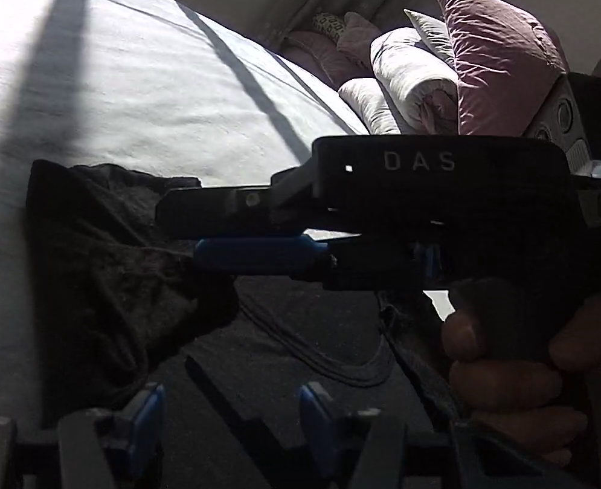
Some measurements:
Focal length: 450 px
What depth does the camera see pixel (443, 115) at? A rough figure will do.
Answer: around 0.98 m
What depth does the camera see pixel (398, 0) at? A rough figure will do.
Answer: around 2.18 m
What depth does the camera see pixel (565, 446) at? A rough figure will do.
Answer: around 0.15 m
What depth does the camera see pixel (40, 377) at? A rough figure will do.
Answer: around 0.14 m
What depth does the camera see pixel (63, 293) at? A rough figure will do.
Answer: around 0.17 m
